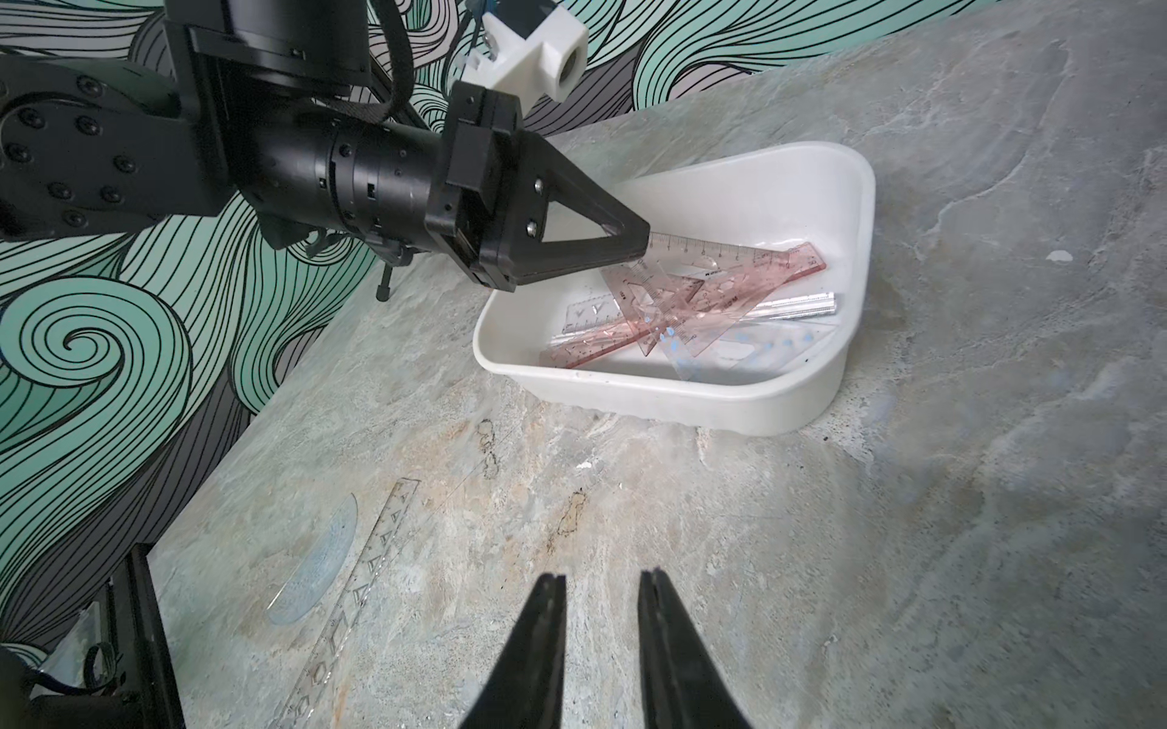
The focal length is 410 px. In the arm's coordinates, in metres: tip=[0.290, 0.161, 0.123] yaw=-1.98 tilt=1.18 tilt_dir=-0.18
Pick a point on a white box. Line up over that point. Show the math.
White box: at (784, 195)
Where the gripper would land: (729, 644)
Gap right in the image ~ 0.086 m
Gap up in the image ~ 0.221 m
Image right, in the arm's axes = (cos(yaw), sin(yaw)) = (cos(-1.98), sin(-1.98)) = (-0.398, -0.917)
Image up, in the arm's axes = (-sin(yaw), cos(yaw)) = (0.917, -0.398)
Move = gap right * image right + gap up * image up = 0.086 * (-0.398, -0.917) + 0.221 * (0.917, -0.398) = (0.168, -0.167) m
Goal = tip + move = (0.290, 0.161) + (0.168, -0.167) = (0.458, -0.006) m
Distance to move = sqrt(0.168**2 + (-0.167)**2) = 0.237 m
Lined up before the move (within 0.02 m)? 0.237 >= 0.02, so no
